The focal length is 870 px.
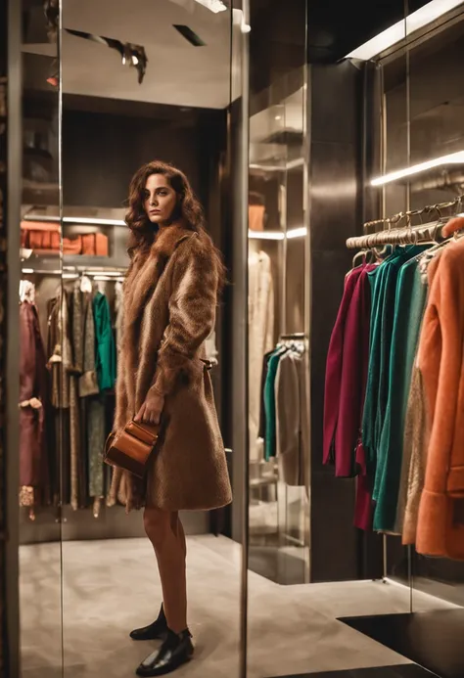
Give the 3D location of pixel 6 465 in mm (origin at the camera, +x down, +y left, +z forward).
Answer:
(368, 658, 2523)

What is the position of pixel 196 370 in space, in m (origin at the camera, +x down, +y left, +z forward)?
(0.09, 0.11, 2.60)

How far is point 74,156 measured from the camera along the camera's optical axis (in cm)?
257

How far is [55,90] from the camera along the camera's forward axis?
2588 mm

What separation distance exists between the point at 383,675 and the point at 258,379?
117 centimetres

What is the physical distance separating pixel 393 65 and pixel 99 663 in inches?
96.5

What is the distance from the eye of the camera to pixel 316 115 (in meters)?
3.55

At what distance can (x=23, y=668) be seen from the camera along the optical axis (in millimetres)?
2533

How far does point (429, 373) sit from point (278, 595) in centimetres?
129

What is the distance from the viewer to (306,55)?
11.2ft

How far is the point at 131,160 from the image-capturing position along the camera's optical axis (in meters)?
2.61

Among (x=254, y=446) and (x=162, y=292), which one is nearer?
(x=162, y=292)

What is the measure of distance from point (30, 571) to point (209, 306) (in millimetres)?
941

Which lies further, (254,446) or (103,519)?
(254,446)

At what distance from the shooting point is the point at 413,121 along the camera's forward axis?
11.4 feet

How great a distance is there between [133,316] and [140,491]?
1.72 ft

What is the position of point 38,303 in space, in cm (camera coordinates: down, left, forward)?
(-10, 58, 258)

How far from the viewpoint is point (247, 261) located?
2.75 m

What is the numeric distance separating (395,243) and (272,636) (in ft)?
4.78

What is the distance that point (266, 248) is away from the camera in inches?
127

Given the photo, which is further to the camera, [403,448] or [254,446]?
[254,446]
